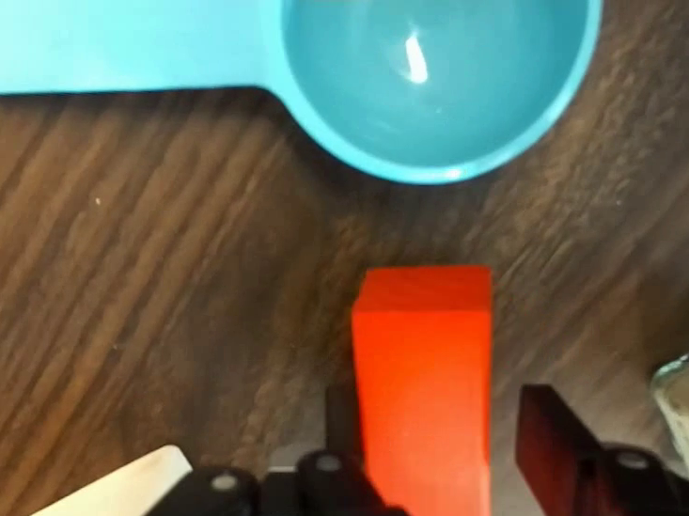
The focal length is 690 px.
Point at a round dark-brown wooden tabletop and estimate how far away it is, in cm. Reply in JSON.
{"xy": [23, 311], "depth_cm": 17.4}
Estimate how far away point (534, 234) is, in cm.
17.5
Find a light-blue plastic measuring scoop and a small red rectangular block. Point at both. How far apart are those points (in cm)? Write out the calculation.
Light-blue plastic measuring scoop: pixel (437, 84), depth ~ 14.2 cm
Small red rectangular block: pixel (423, 404), depth ~ 15.1 cm
Gap in the image plane ~ 6.7 cm
Depth gap = 15.1 - 14.2 = 0.9 cm
Total distance = sqrt(gap in the image plane**2 + depth gap**2) = sqrt(6.7**2 + 0.9**2) = 6.8 cm
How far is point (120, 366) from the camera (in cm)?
17.9
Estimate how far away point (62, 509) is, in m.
0.181
